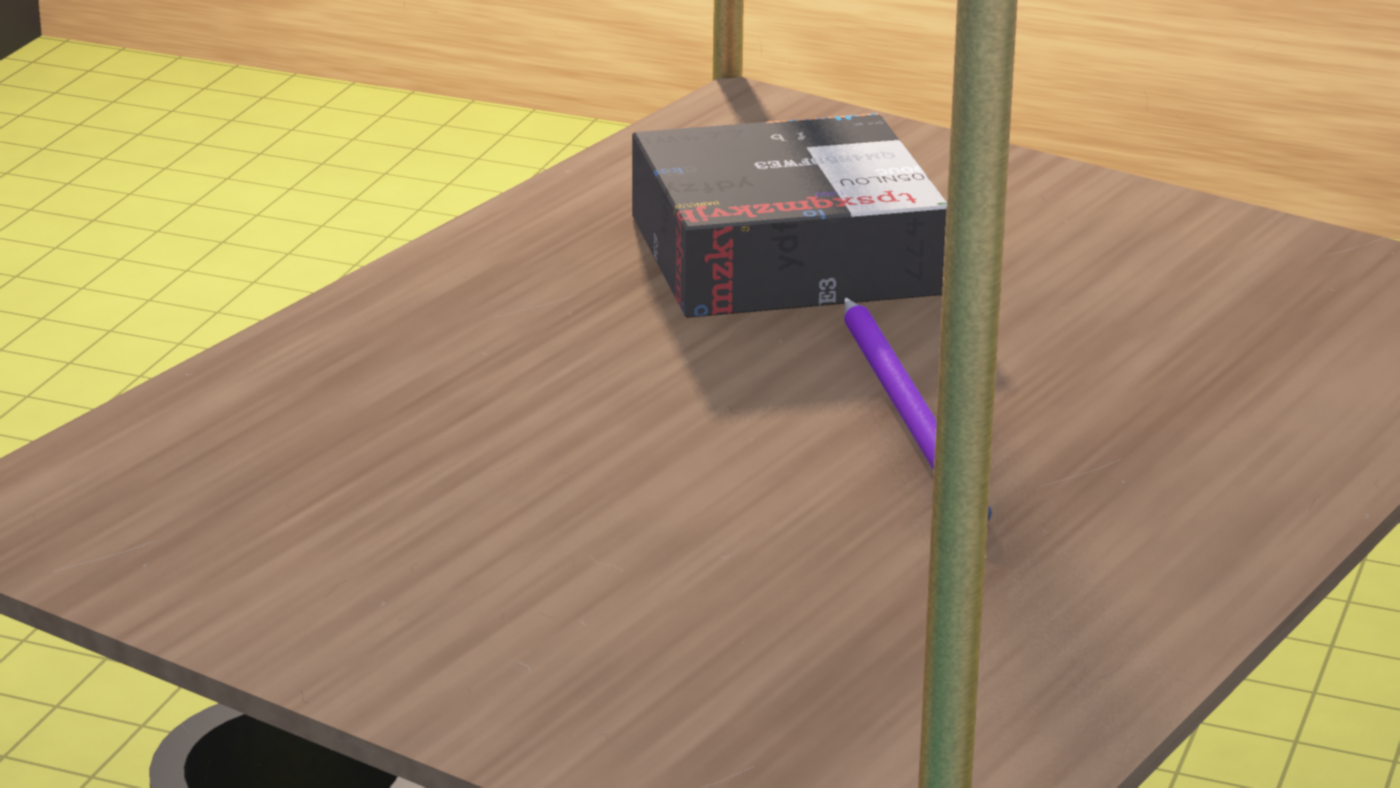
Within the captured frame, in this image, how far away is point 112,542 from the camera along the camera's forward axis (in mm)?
769

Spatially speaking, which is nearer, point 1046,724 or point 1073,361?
point 1046,724

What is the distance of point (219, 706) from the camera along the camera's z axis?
1127 mm

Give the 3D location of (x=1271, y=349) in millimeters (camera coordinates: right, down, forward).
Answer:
(159, -12, 872)

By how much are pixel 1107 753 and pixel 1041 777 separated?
0.060ft

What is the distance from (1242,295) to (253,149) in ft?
3.007

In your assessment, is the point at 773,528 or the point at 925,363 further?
the point at 925,363

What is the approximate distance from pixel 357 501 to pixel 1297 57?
928mm

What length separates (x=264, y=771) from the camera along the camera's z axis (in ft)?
3.731

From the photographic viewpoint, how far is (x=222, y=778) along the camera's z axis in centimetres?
112.6

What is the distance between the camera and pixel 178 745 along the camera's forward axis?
1.104 metres

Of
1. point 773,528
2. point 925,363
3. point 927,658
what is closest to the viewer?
point 927,658

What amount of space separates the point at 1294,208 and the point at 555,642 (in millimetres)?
987

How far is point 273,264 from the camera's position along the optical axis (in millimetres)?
1585

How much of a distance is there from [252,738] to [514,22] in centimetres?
71.5

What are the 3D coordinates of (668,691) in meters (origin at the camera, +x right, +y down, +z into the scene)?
(-0.007, 0.067, 0.710)

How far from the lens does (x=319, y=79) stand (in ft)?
5.962

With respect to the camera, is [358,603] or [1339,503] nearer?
[358,603]

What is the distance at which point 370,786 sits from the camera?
1.135 m

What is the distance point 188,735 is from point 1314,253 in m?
0.436

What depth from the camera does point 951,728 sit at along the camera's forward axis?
588 mm

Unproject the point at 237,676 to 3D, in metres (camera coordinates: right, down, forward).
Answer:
(-0.105, 0.064, 0.714)

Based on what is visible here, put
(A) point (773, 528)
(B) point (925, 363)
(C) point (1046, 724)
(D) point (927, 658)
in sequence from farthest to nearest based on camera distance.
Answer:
(B) point (925, 363), (A) point (773, 528), (C) point (1046, 724), (D) point (927, 658)
